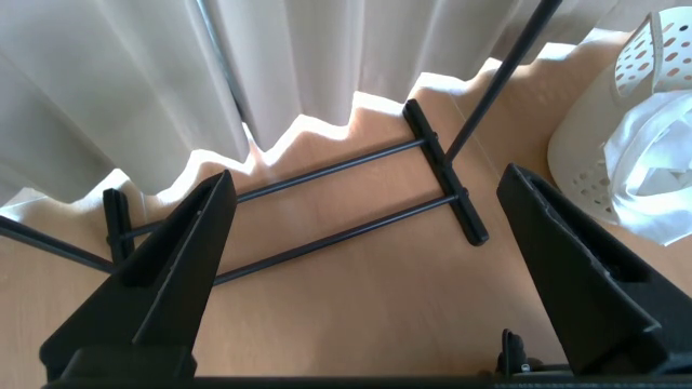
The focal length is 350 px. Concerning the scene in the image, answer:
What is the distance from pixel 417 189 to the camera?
87.2 cm

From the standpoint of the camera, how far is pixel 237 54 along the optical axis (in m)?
0.567

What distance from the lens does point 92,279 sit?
30.14 inches

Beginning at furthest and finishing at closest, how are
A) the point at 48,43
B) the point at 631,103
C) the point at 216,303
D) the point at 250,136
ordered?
the point at 250,136
the point at 216,303
the point at 631,103
the point at 48,43

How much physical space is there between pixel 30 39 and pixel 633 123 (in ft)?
2.868

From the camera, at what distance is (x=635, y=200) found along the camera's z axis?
0.551m

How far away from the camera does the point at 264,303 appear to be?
0.754 metres

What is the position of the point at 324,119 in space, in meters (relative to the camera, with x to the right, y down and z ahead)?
(-0.046, -0.194, 0.889)

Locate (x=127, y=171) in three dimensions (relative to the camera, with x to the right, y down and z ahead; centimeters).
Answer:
(-43.5, -5.1, 70.5)

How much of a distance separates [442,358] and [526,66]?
2.844 ft

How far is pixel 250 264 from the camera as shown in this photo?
2.574ft

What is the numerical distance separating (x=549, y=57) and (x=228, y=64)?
3.208 feet

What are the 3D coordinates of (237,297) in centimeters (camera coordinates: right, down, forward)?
(-22.7, 21.7, 75.7)

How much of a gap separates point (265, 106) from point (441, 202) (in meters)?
0.457

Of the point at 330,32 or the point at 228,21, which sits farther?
the point at 330,32

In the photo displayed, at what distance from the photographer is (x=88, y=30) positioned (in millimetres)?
493

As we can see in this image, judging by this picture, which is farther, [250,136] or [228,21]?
[250,136]

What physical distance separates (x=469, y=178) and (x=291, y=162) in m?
0.452

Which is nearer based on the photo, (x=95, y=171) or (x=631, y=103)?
(x=631, y=103)

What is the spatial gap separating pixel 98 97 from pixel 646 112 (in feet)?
2.854

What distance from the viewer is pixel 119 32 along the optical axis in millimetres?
531

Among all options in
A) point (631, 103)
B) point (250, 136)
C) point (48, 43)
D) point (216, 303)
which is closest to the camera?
point (48, 43)

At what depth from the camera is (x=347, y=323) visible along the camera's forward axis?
742 mm
